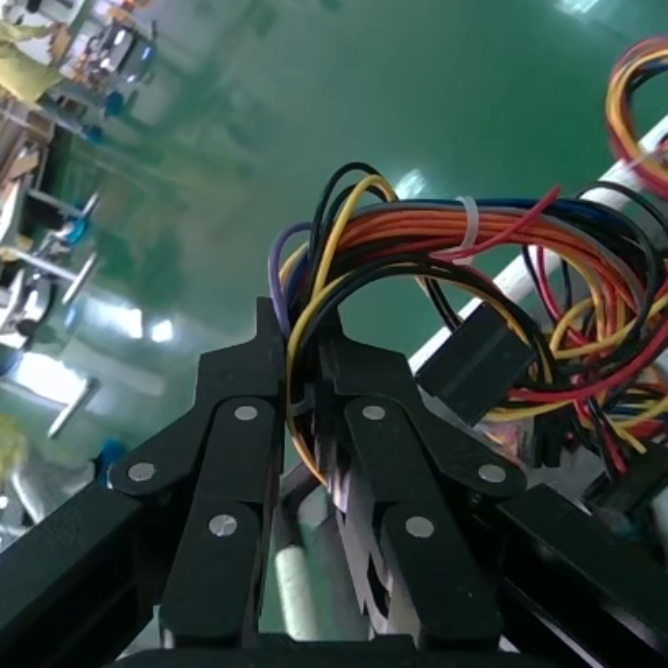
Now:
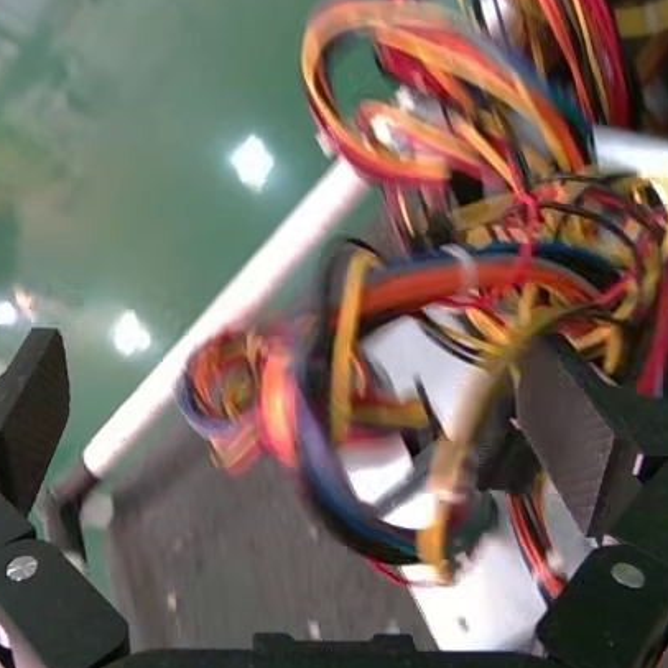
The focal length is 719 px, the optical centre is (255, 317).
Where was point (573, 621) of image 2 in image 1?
on the gripper
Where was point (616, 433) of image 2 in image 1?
on the gripper
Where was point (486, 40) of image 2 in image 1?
out of view
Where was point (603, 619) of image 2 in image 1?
on the gripper
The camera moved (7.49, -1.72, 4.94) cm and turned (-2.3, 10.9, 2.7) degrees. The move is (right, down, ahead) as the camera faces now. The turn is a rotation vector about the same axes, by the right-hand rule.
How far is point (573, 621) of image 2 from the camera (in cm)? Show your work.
Same point in image 1: it moves with the camera, so can't triangulate
Depth by eye ~ 7.8 cm
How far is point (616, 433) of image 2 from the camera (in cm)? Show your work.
Same point in image 1: it moves with the camera, so can't triangulate
Depth by eye ~ 11.8 cm
